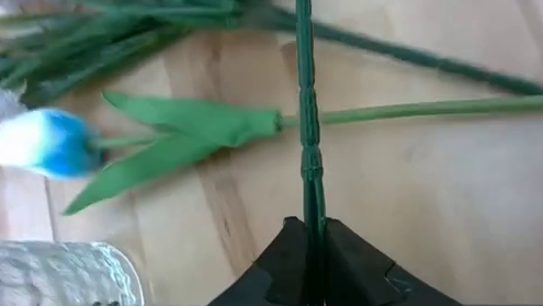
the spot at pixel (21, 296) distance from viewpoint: 0.115 m.
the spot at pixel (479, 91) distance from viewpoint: 0.122 m.
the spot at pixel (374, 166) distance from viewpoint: 0.132 m.
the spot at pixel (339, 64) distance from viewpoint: 0.143 m.
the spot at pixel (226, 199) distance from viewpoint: 0.153 m.
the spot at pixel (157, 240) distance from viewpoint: 0.163 m.
